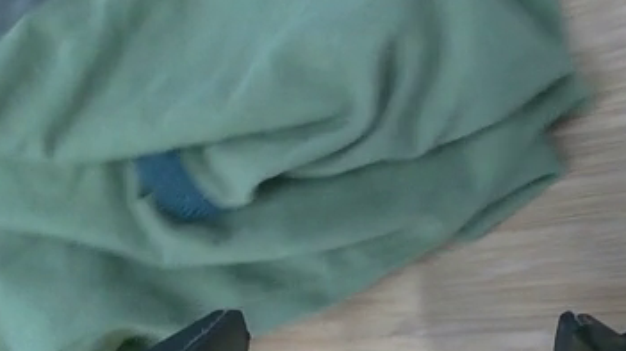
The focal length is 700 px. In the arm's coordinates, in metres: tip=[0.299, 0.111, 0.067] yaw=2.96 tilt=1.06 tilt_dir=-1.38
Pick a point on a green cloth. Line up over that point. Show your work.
Green cloth: pixel (252, 84)
Spot straight below the gripper: (505, 326)
Gap right in the picture: about -0.037 m
Gap up in the picture: about 0.058 m
Picture right, in the arm's axes = (cos(yaw), sin(yaw)) = (cos(2.96), sin(2.96)) = (-0.984, 0.181)
Picture up, in the arm's axes = (-sin(yaw), cos(yaw)) = (-0.181, -0.984)
Move = gap right * picture right + gap up * picture up = -0.037 * (-0.984, 0.181) + 0.058 * (-0.181, -0.984) = (0.026, -0.064) m
Target = tip + move = (0.299, 0.111) + (0.026, -0.064) = (0.325, 0.047) m
Length of the move = sqrt(0.026^2 + (-0.064)^2) = 0.069 m
Lined up before the move (within 0.02 m)? 0.069 >= 0.02, so no
